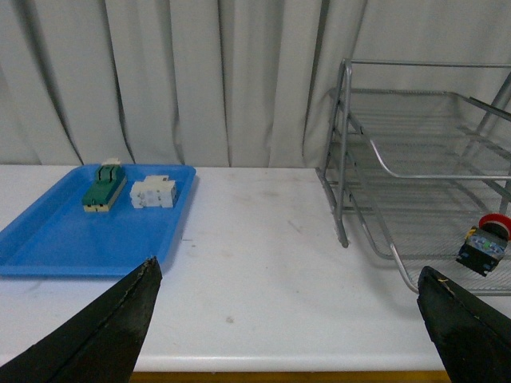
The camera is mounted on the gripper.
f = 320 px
How far is the green-and-cream terminal block at <104, 191> from me, looking through this camera? Answer in a sentence.
Answer:
The photo places the green-and-cream terminal block at <104, 191> at a depth of 23.3 inches.
Grasp planning: width of the white block at <152, 194>? Tell me briefly.
Answer:
In reality, the white block at <152, 194> is 3.2 inches wide.
distance from camera to the white block at <152, 194>? Answer in a sentence.
Answer:
The camera depth at the white block at <152, 194> is 23.0 inches.
